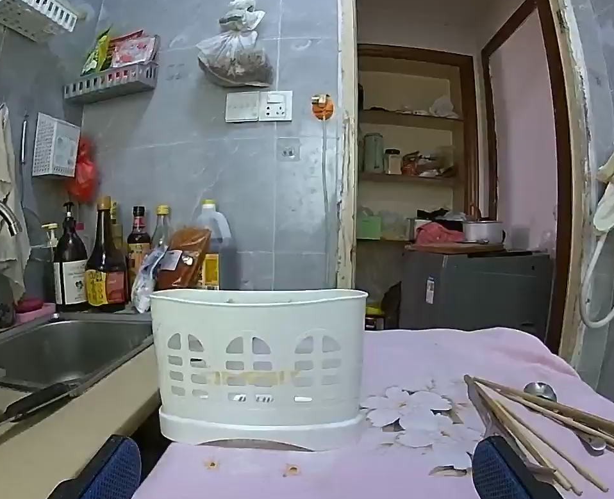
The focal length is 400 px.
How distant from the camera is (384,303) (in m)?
1.976

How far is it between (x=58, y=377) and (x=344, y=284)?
0.726 m

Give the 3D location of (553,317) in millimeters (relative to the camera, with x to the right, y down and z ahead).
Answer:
(791, 182, 1073)

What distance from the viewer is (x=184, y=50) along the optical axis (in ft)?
3.234

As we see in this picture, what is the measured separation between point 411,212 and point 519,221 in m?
0.715

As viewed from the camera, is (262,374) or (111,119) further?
(111,119)

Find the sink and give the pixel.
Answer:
[63,342]

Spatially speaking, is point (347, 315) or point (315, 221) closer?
point (347, 315)

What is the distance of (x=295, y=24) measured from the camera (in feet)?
3.187

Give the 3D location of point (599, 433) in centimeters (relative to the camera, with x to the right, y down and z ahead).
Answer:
(28.0, 15.7, 26.5)

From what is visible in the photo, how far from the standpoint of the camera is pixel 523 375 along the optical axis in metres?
0.457

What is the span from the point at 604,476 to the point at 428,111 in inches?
89.60

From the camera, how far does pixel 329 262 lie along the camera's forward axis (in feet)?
3.270

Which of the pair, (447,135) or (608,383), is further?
(447,135)

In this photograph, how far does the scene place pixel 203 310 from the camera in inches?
11.69

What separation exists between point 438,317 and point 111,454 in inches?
54.43

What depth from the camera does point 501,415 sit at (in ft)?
1.120

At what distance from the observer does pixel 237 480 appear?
25.0 centimetres
